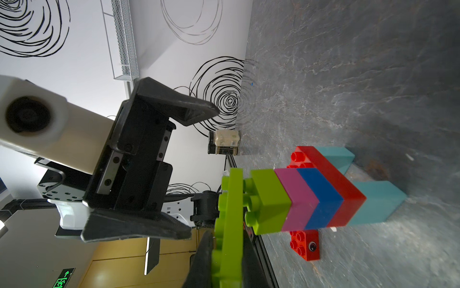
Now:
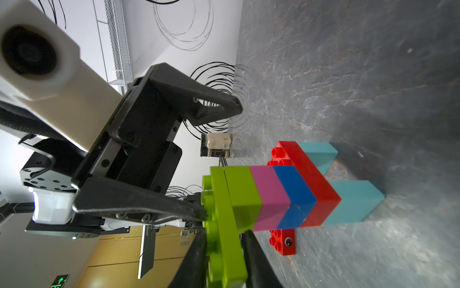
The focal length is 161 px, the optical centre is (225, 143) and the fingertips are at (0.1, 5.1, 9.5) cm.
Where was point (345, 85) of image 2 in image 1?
[389, 79]
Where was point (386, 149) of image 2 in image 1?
[447, 153]
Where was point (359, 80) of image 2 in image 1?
[409, 74]
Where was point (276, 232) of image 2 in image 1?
[299, 235]
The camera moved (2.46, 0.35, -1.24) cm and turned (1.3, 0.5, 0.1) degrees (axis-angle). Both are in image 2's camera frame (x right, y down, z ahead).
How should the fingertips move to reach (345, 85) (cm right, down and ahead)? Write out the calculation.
In image 1: (389, 79)
Lens distortion: small
Corrected for the turn = (389, 79) rotated by (-1.3, -0.5, -0.1) degrees = (385, 83)
Shift in x = 385 − 345 = 40 px
Pixels from centre = 385 − 225 = 160 px
Depth = (focal length × move right − pixels from centre × move ahead) ÷ shift = (161 × 2.46 − 160 × (-1.24)) ÷ 40 = (396.06 − (-198.4)) ÷ 40 = 594.46 ÷ 40 = 14.9 cm
Right of the camera ≈ 11.1 cm
Down from the camera ≈ -5.0 cm
From the fingertips = (right, down, depth) − fingertips = (11.1, -5.0, 14.9) − (0.1, 5.1, 9.5) = (11.0, -10.1, 5.4) cm
Between the fingers? no
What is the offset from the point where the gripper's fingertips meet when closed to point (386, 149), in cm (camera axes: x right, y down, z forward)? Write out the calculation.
In image 1: (447, 153)
Lens distortion: small
Corrected for the turn = (447, 153) rotated by (-1.3, -0.5, -0.1) degrees = (443, 156)
Shift in x = 443 − 386 = 57 px
Pixels from centre = 443 − 225 = 218 px
Depth = (focal length × move right − pixels from centre × move ahead) ÷ shift = (161 × 2.46 − 218 × (-1.24)) ÷ 57 = (396.06 − (-270.32)) ÷ 57 = 666.38 ÷ 57 = 11.7 cm
Right of the camera = (x − centre x) × depth ÷ focal length = (386 − 225) × 11.7 ÷ 161 = 11.7 cm
Down from the camera = (y − centre y) × depth ÷ focal length = (149 − 143) × 11.7 ÷ 161 = 0.4 cm
From the fingertips = (right, down, depth) − fingertips = (11.7, 0.4, 11.7) − (0.1, 5.1, 9.5) = (11.6, -4.7, 2.2) cm
Between the fingers? no
